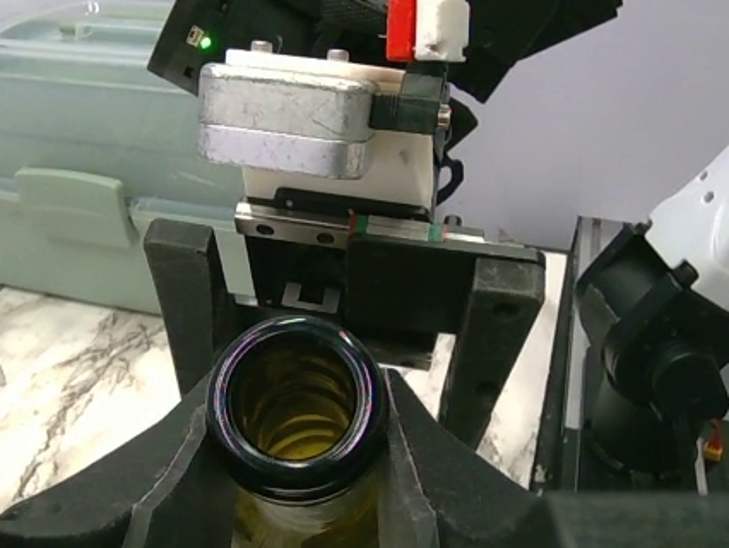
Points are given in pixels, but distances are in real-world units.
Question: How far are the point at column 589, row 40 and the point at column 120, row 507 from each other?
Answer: 62.9 cm.

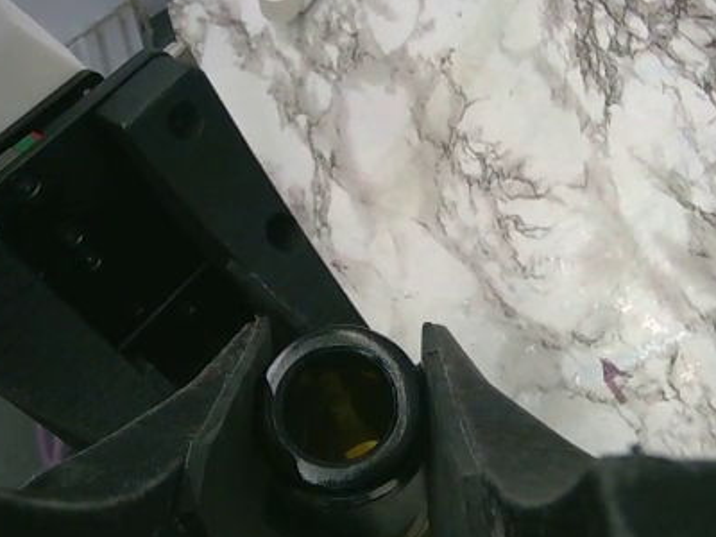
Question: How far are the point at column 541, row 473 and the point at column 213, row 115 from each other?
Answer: 10.5 cm.

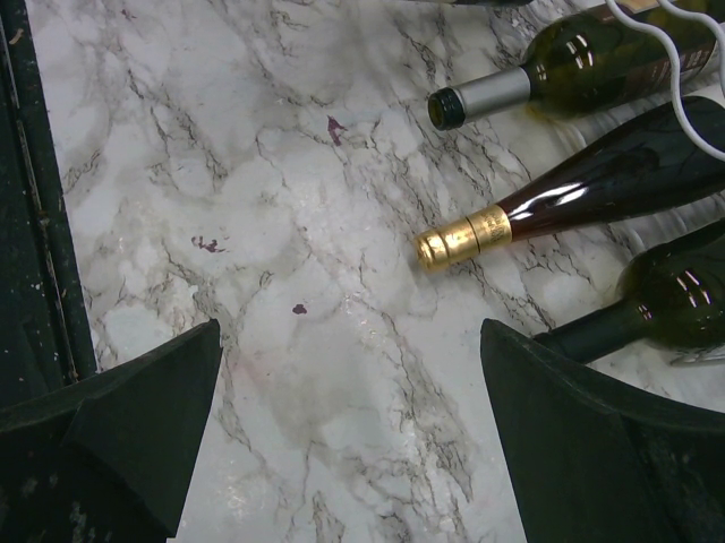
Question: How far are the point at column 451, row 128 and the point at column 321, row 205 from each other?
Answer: 11.0 cm.

